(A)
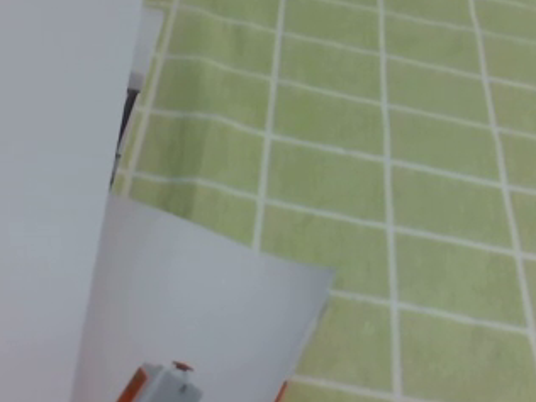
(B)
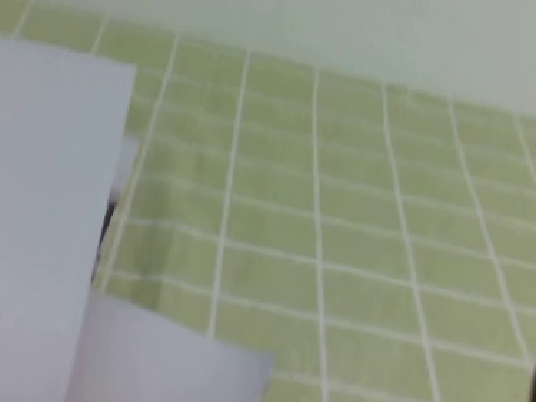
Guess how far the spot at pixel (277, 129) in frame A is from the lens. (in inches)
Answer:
16 inches
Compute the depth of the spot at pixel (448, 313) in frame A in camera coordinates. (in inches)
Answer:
13 inches
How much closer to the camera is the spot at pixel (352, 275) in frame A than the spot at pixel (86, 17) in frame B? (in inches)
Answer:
8 inches
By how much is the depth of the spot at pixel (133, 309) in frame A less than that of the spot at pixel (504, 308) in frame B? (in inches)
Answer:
4 inches
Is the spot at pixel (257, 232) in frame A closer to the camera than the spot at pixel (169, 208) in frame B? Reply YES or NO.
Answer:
YES
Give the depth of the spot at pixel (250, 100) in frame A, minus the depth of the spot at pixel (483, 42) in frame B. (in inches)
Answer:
-6 inches
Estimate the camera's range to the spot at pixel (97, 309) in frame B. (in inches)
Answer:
13 inches
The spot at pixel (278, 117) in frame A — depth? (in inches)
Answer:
16 inches
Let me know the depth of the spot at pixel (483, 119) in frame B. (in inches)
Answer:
22 inches
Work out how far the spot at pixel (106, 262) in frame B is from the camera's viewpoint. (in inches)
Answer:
14 inches
